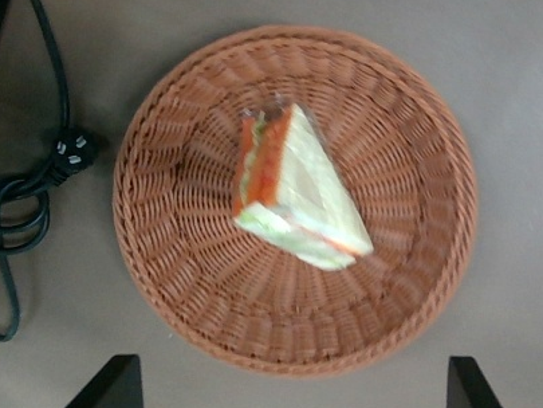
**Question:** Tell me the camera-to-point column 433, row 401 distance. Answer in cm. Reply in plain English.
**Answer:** Somewhere near 51.1 centimetres.

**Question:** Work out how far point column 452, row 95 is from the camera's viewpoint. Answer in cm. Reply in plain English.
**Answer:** About 43.2 centimetres.

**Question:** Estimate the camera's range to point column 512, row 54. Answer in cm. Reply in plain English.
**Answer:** Its depth is about 41.7 centimetres.

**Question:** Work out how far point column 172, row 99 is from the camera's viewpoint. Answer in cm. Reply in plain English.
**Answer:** The depth is 41.4 centimetres.

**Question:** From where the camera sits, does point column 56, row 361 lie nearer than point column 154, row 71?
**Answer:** No

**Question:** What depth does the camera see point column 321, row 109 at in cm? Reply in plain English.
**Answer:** It's roughly 43.4 centimetres from the lens.

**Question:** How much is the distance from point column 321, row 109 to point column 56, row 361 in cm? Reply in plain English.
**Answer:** My estimate is 36.0 centimetres.

